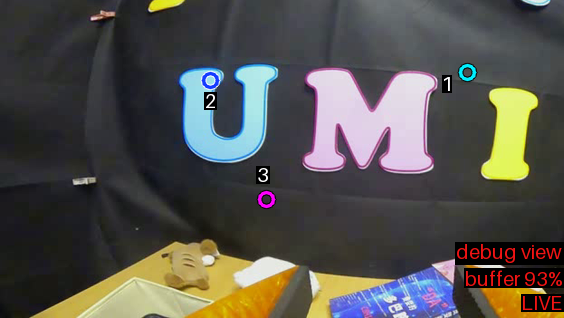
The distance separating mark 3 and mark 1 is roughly 0.72 m.
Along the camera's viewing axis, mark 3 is 0.89 m out.
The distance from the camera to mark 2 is 0.91 m.
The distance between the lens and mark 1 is 0.66 m.
